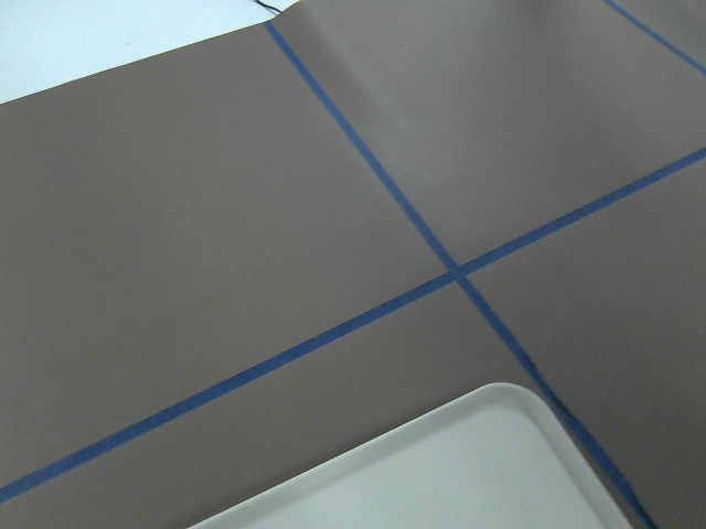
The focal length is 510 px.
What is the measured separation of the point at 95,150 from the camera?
19.79 inches

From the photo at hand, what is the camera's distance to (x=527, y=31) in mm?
603

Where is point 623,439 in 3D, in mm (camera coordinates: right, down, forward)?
(190, 121, 361)

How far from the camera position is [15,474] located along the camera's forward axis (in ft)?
1.15

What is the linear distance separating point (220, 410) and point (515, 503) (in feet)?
0.70

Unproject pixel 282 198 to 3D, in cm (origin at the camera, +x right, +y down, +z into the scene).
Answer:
(-6.5, -6.3, 47.3)

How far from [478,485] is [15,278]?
40.0cm

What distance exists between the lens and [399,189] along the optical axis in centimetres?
47.9

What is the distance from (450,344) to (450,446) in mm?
78

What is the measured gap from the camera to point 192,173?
48.8cm

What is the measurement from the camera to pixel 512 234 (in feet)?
1.49

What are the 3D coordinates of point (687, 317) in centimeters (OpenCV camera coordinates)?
(26.8, 4.1, 41.0)

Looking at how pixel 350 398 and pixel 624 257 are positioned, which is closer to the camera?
pixel 350 398

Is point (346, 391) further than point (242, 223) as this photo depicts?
No

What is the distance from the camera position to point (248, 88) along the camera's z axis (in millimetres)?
549

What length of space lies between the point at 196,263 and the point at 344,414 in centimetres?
18.0

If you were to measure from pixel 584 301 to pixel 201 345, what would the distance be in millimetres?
308

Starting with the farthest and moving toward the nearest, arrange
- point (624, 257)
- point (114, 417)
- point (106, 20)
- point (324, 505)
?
point (106, 20) > point (624, 257) > point (114, 417) > point (324, 505)

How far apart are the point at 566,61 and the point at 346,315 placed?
39.9 cm

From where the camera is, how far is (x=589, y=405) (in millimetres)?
374

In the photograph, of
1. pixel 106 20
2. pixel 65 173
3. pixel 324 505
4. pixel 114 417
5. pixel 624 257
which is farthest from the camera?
pixel 106 20

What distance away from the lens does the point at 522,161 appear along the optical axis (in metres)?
0.50

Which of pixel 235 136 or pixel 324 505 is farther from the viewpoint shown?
pixel 235 136
